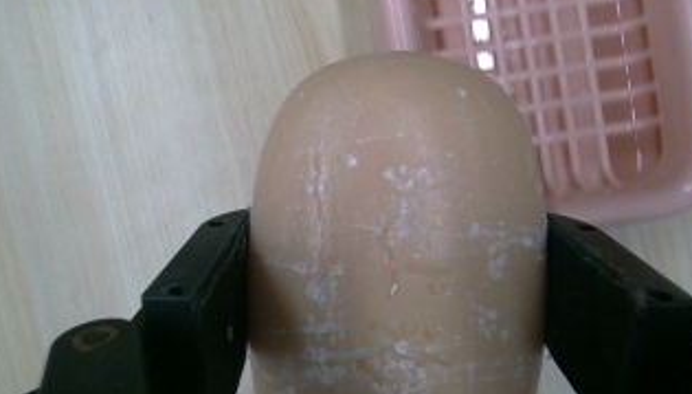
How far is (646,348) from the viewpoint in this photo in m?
0.064

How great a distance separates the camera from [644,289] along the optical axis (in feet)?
0.213

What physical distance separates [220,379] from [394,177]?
4.0cm

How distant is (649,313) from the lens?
0.063 meters

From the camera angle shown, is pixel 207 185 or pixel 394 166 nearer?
pixel 394 166

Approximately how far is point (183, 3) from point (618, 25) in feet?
0.454

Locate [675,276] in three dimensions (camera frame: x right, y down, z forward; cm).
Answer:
(11.1, 2.7, 15.9)

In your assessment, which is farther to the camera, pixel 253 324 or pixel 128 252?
pixel 128 252

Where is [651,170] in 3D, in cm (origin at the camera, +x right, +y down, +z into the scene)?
(8.8, -0.8, 13.6)

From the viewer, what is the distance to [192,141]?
162 mm

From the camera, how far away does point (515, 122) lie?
82 millimetres

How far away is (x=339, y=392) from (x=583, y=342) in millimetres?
39

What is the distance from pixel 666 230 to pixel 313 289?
14.1 centimetres

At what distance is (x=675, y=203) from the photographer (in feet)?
0.413

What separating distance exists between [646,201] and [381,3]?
8.9 cm

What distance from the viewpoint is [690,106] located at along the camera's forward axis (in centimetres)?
12.8

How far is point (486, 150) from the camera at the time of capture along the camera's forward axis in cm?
7.5

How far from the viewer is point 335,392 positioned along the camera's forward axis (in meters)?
0.073

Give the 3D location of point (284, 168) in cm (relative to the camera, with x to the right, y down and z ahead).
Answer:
(-1.0, -0.5, 7.7)

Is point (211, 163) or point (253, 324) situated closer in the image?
point (253, 324)
